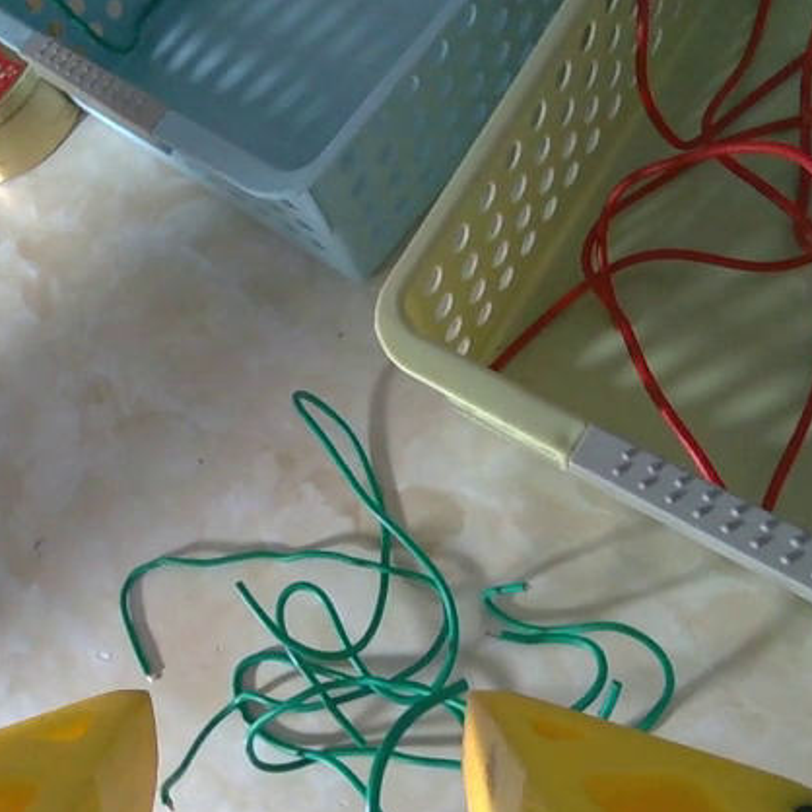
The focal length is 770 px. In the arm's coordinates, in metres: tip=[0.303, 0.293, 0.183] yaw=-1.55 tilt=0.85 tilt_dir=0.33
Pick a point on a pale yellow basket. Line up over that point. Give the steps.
Pale yellow basket: pixel (500, 259)
Going straight down, the gripper lands at: (479, 721)
Offset right in the image ≈ 0.023 m
Offset up in the image ≈ 0.143 m
Image right, in the arm's axes = (cos(yaw), sin(yaw)) = (cos(-1.55), sin(-1.55)) = (0.021, -1.000)
Image up, in the arm's axes = (-sin(yaw), cos(yaw)) = (1.000, 0.021)
Move = offset right × image right + offset up × image up = 0.023 × (0.021, -1.000) + 0.143 × (1.000, 0.021) = (0.143, -0.020) m
New position = tip + move = (0.303, 0.293) + (0.143, -0.020) = (0.446, 0.273) m
Distance to move = √(0.143² + (-0.020)²) = 0.144 m
Lined up already (within 0.02 m)? 0.144 ≥ 0.02, so no
